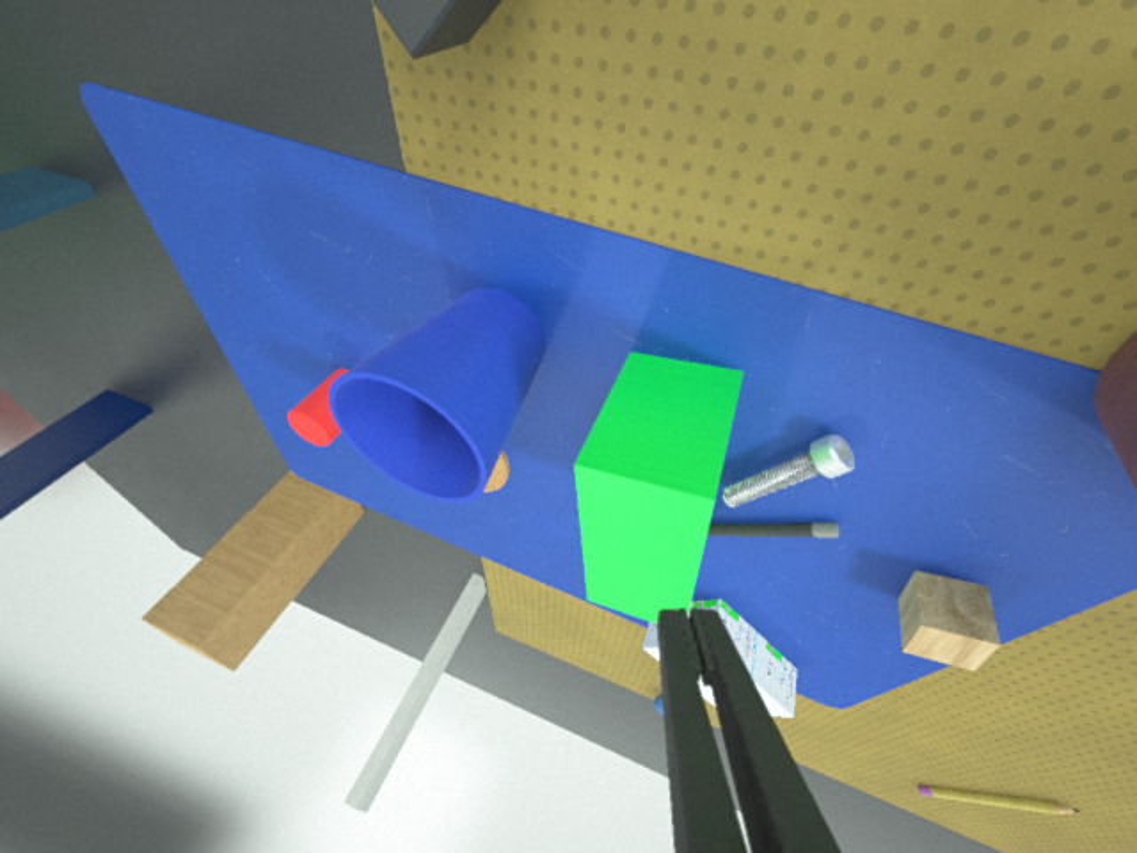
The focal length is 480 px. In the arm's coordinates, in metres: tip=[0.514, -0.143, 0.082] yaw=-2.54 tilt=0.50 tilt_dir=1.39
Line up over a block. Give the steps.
Block: pixel (652, 482)
Going straight down, the gripper lands at: (746, 351)
Offset right in the picture ≈ -0.021 m
Offset up in the picture ≈ -0.012 m
Picture right, in the arm's axes = (cos(yaw), sin(yaw)) = (cos(-2.54), sin(-2.54)) = (-0.824, -0.566)
Picture up, in the arm's axes = (-sin(yaw), cos(yaw)) = (0.566, -0.824)
Move = offset right × picture right + offset up × picture up = -0.021 × (-0.824, -0.566) + (-0.012) × (0.566, -0.824) = (0.011, 0.022) m
Goal = tip + move = (0.514, -0.143) + (0.011, 0.022) = (0.525, -0.121) m
Length of the move = √(0.011² + 0.022²) = 0.025 m
Lined up to begin with (within 0.02 m)? 0.025 ≥ 0.02, so no
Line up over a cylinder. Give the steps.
Cylinder: pixel (317, 414)
Going straight down, the gripper lands at: (746, 351)
Offset right in the picture ≈ -0.247 m
Offset up in the picture ≈ -0.089 m
Picture right, in the arm's axes = (cos(yaw), sin(yaw)) = (cos(-2.54), sin(-2.54)) = (-0.824, -0.566)
Picture up, in the arm's axes = (-sin(yaw), cos(yaw)) = (0.566, -0.824)
Move = offset right × picture right + offset up × picture up = -0.247 × (-0.824, -0.566) + (-0.089) × (0.566, -0.824) = (0.153, 0.213) m
Goal = tip + move = (0.514, -0.143) + (0.153, 0.213) = (0.667, 0.070) m
Length of the move = √(0.153² + 0.213²) = 0.262 m
Lined up to begin with (within 0.02 m)? 0.262 ≥ 0.02, so no
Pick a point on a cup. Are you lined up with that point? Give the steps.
Cup: pixel (453, 375)
Going straight down, the gripper lands at: (746, 351)
Offset right in the picture ≈ -0.107 m
Offset up in the picture ≈ 0.009 m (measured parallel to the ground, though from here the point appears below the landing spot)
Picture right, in the arm's axes = (cos(yaw), sin(yaw)) = (cos(-2.54), sin(-2.54)) = (-0.824, -0.566)
Picture up, in the arm's axes = (-sin(yaw), cos(yaw)) = (0.566, -0.824)
Move = offset right × picture right + offset up × picture up = -0.107 × (-0.824, -0.566) + 0.009 × (0.566, -0.824) = (0.093, 0.053) m
Goal = tip + move = (0.514, -0.143) + (0.093, 0.053) = (0.607, -0.090) m
Length of the move = √(0.093² + 0.053²) = 0.107 m
Lined up (within 0.02 m)? 0.107 ≥ 0.02, so no
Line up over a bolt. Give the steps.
Bolt: pixel (795, 471)
Going straight down, the gripper lands at: (746, 351)
Offset right in the picture ≈ 0.039 m
Offset up in the picture ≈ -0.053 m
Picture right, in the arm's axes = (cos(yaw), sin(yaw)) = (cos(-2.54), sin(-2.54)) = (-0.824, -0.566)
Picture up, in the arm's axes = (-sin(yaw), cos(yaw)) = (0.566, -0.824)
Move = offset right × picture right + offset up × picture up = 0.039 × (-0.824, -0.566) + (-0.053) × (0.566, -0.824) = (-0.062, 0.022) m
Goal = tip + move = (0.514, -0.143) + (-0.062, 0.022) = (0.452, -0.121) m
Length of the move = √((-0.062)² + 0.022²) = 0.066 m
Lined up to begin with (within 0.02 m)? 0.066 ≥ 0.02, so no
